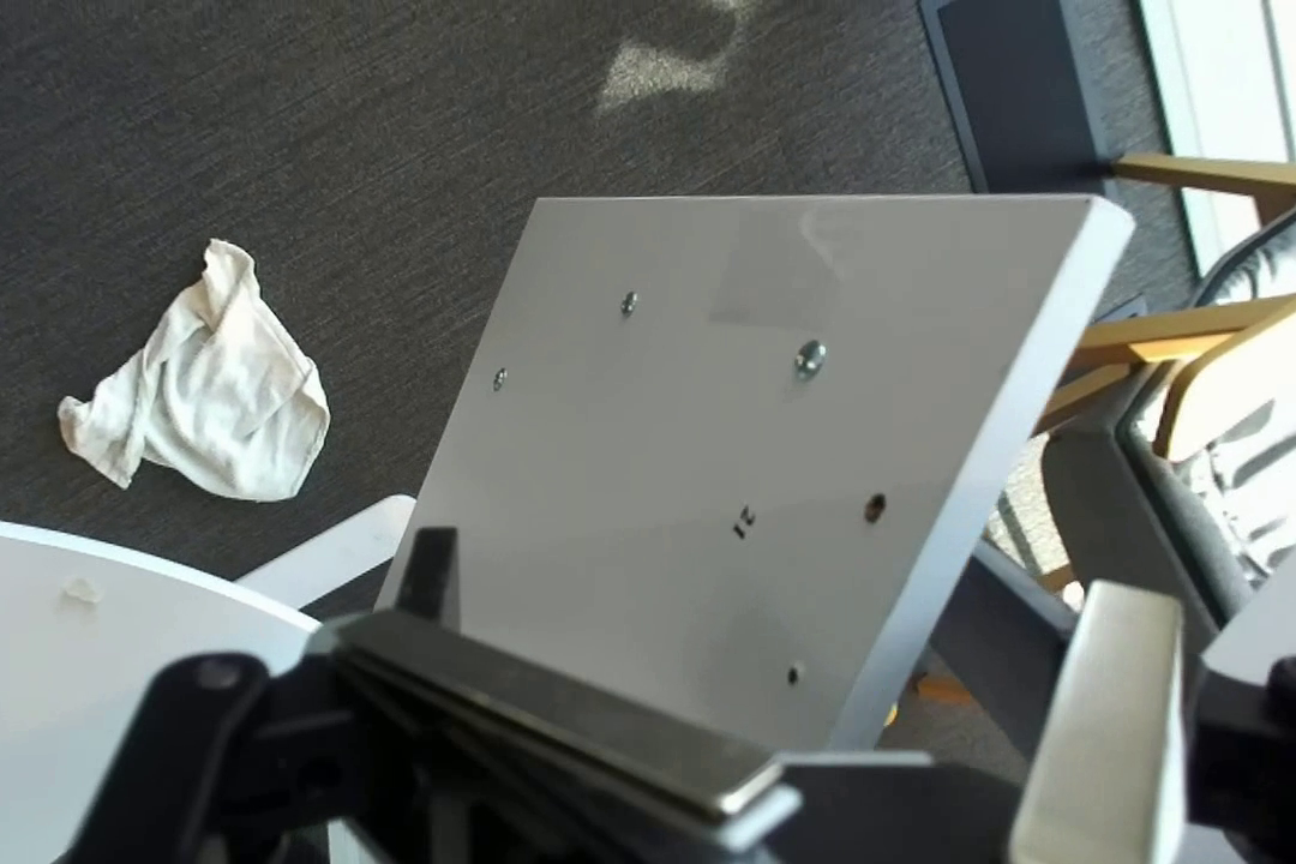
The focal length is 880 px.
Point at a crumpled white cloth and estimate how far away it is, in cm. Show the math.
Pixel: (210, 383)
Endpoints: (146, 341), (300, 485)
Span in pixels = sqrt((300 - 146)**2 + (485 - 341)**2) = 211 px
True span ~ 27.2 cm
Depth = focal length * true span / span in pixels = 880 * 27.2 / 211 = 113.4 cm
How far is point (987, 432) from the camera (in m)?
0.171
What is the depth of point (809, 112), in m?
1.283
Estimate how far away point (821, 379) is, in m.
0.209
